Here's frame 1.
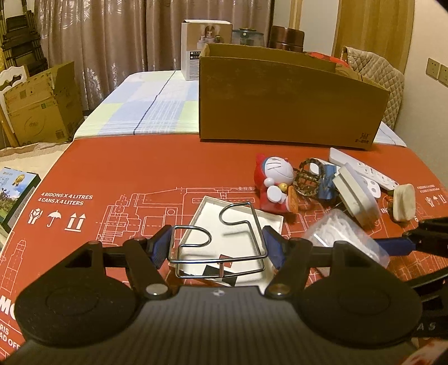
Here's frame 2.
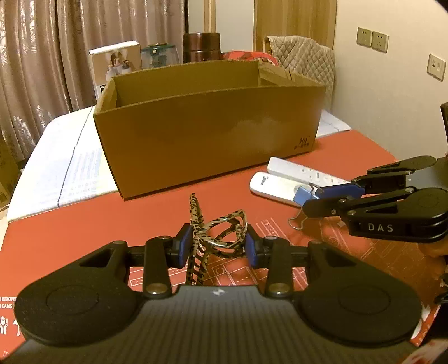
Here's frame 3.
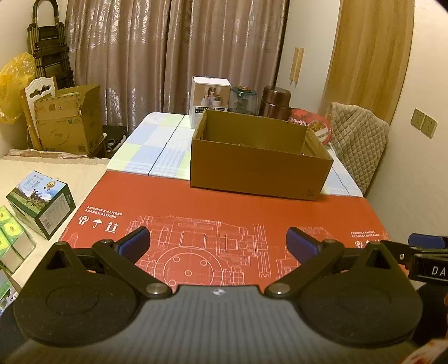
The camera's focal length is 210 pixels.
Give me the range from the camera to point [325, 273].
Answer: About 2.8 in
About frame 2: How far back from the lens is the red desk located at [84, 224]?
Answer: About 9.3 in
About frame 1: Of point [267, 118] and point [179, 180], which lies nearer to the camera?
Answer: Point [179, 180]
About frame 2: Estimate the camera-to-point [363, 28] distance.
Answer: About 23.5 in
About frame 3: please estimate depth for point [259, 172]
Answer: About 18.6 in
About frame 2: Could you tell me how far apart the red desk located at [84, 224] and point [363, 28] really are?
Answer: About 47.1 in
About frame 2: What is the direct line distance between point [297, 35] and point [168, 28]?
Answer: About 36.8 in
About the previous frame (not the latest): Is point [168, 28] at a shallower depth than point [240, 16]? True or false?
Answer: False
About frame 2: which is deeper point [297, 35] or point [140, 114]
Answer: Point [297, 35]
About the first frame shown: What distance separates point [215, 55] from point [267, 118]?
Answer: About 9.0 in
